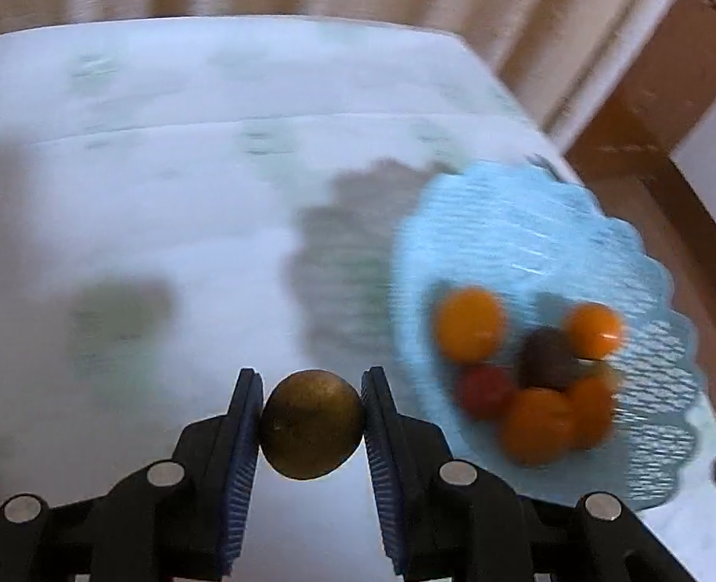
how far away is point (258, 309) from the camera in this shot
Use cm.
Looking through the camera, point (258, 309) is about 23.8 cm away.
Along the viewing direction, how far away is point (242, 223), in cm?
Point (242, 223) is at a depth of 26.1 cm.
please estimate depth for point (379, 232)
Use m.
Point (379, 232) lies at roughly 0.289 m from the camera.
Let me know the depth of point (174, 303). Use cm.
The depth of point (174, 303) is 22.4 cm.
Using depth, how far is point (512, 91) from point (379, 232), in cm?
A straight line from point (512, 91) to point (379, 232) would be 73.5 cm long.
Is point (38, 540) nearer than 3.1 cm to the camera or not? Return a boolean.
false
